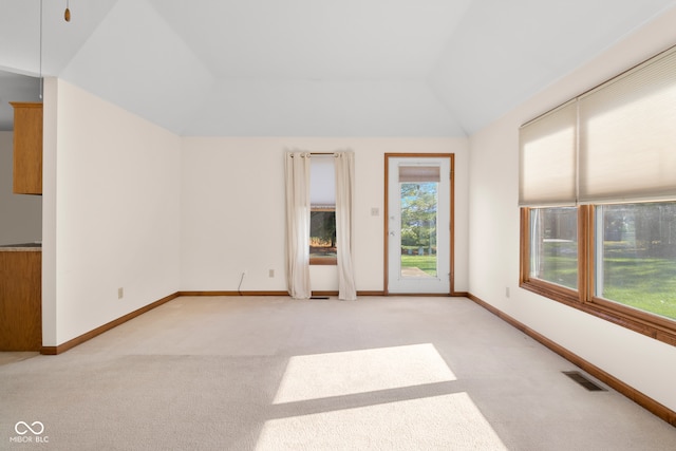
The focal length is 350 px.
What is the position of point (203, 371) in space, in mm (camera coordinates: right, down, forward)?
(-1069, 1156, 2773)

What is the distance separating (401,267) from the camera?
5523 mm

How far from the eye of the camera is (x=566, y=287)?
10.5 ft

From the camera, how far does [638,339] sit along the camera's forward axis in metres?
2.28

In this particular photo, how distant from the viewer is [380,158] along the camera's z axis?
5.46 meters

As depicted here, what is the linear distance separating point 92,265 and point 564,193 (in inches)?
180

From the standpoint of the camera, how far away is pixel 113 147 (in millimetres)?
3893

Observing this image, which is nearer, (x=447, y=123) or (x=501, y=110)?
(x=501, y=110)

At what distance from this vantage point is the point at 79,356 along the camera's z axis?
3055 mm

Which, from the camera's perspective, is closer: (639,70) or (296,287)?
(639,70)

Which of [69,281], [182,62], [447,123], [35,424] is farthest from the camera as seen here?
[447,123]

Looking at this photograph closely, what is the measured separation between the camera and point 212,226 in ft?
18.0

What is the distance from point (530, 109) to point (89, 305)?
16.3ft

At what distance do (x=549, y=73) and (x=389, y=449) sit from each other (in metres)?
3.31

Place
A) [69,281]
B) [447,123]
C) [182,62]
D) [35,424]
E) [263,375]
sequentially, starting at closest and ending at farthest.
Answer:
1. [35,424]
2. [263,375]
3. [69,281]
4. [182,62]
5. [447,123]

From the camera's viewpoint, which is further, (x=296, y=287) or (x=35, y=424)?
(x=296, y=287)

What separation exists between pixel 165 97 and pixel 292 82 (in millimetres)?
1621

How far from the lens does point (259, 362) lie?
295 cm

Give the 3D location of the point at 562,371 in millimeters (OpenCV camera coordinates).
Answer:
(1768, 1148, 2754)

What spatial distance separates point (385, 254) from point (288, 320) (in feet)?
6.46

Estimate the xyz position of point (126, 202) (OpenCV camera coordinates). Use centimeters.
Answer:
(-252, -28, 416)

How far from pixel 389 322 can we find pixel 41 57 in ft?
13.5

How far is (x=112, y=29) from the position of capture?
3.06 meters
